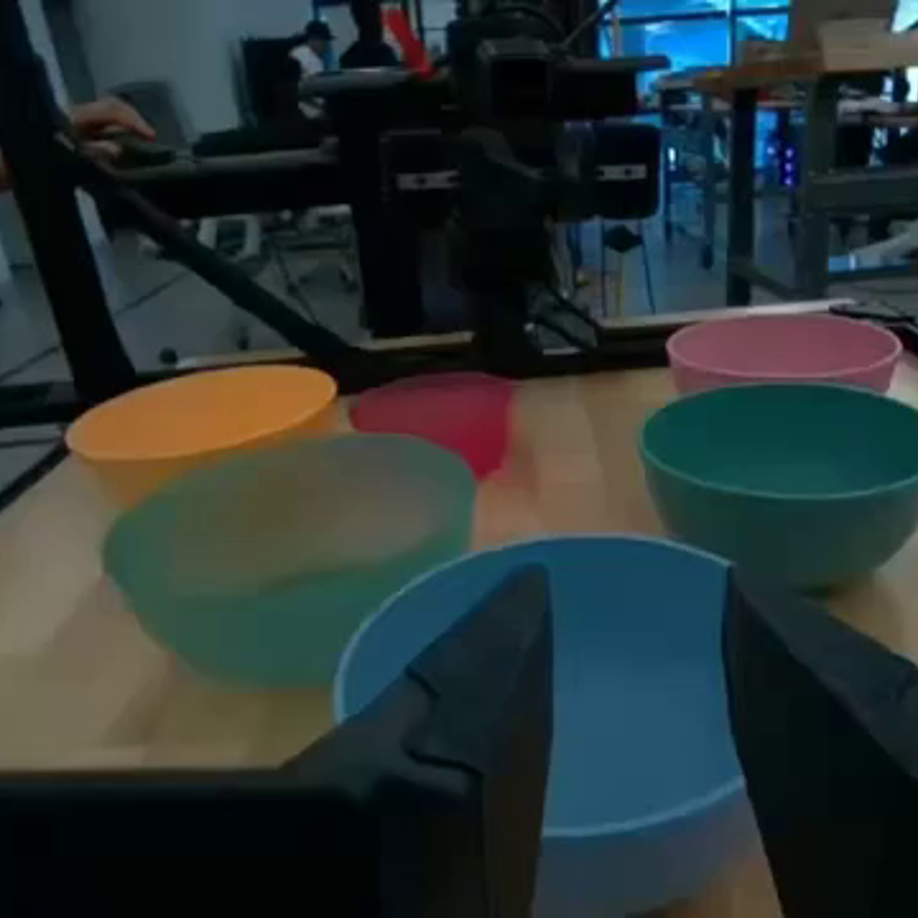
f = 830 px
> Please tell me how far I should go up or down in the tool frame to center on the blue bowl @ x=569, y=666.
It's 133 millimetres down.
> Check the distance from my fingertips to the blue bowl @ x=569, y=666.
I'd put it at 224 millimetres.
